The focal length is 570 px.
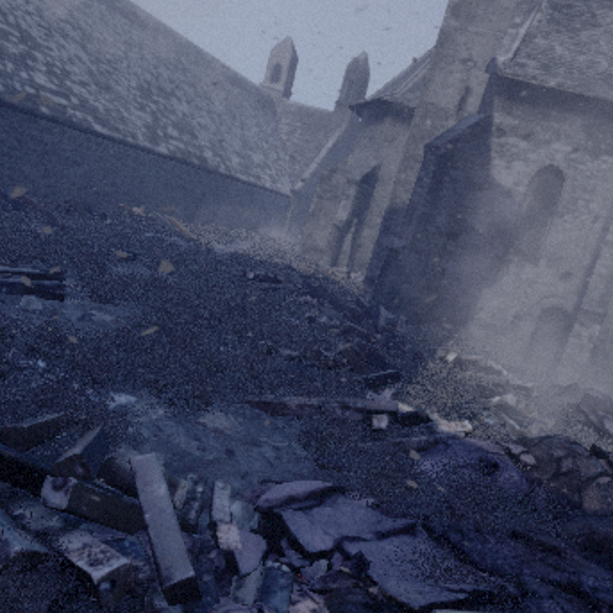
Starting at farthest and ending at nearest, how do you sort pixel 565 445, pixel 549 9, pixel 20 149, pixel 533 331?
pixel 20 149, pixel 549 9, pixel 533 331, pixel 565 445

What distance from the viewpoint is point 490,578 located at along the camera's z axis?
393 centimetres

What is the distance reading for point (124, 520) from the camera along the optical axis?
149 inches

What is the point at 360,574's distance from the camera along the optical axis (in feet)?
12.5

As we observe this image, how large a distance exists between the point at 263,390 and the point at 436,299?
982 centimetres

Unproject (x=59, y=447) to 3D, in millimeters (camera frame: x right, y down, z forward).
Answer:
(-1875, 1113, 4537)

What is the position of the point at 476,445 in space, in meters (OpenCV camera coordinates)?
(1.97, 1.62, 6.30)

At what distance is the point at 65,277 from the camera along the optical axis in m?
11.0

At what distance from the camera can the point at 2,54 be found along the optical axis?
61.5ft

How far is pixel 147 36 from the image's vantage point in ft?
96.6

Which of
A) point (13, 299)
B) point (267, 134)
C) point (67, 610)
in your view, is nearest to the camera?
point (67, 610)

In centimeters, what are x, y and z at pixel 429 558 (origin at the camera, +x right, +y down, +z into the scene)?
(95, 194, 413)

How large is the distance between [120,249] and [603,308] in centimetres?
1199

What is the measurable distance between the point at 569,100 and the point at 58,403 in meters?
14.5

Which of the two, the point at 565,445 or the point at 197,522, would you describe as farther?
the point at 565,445

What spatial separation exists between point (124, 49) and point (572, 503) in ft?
86.8

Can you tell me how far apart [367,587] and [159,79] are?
27.7m

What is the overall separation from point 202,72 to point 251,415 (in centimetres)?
3013

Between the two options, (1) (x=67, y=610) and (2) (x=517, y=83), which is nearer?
(1) (x=67, y=610)

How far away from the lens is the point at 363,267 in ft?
78.7

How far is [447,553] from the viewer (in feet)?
14.2

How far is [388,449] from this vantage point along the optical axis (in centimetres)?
577
